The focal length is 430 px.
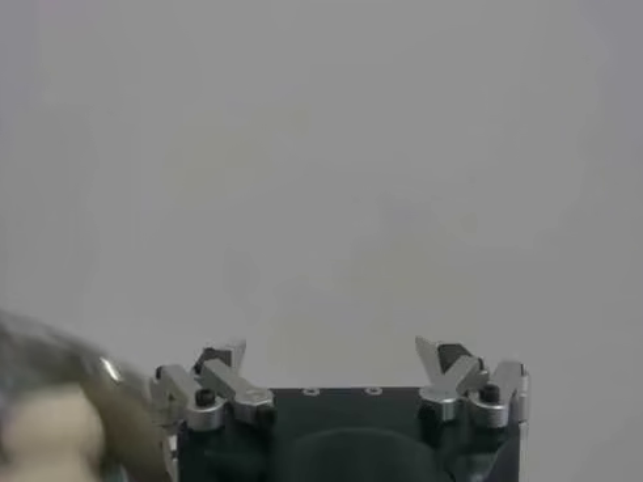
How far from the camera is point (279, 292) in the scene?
2.015ft

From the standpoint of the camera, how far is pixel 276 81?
2.391ft

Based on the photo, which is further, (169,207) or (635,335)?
(169,207)

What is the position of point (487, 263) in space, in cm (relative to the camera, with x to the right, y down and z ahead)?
(20.9, 2.9, 54.8)

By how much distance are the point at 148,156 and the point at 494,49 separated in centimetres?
59.1

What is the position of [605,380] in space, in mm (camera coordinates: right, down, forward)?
(315, 155, 478)

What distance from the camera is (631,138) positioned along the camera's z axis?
1.839ft

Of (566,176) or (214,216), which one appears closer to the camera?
(566,176)

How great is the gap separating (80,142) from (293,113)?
0.443 metres

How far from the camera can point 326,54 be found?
0.714 m

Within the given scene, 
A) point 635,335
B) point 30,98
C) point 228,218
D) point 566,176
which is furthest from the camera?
point 30,98

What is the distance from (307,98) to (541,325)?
1.557 ft

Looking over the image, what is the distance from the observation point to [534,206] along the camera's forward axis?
557mm

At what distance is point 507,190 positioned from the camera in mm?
573

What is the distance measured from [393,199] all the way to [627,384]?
0.346m

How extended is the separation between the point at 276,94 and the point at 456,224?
36.6 centimetres

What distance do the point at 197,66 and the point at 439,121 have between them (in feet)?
1.495

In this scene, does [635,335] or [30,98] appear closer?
[635,335]

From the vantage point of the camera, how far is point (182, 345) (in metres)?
0.635

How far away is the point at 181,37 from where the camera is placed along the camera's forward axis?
32.40 inches

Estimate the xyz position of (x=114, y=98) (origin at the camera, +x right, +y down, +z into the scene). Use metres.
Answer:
(-0.405, -0.277, 0.834)

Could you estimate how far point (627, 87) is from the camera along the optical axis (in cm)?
58.2

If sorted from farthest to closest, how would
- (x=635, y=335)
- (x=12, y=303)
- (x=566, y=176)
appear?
(x=12, y=303)
(x=566, y=176)
(x=635, y=335)
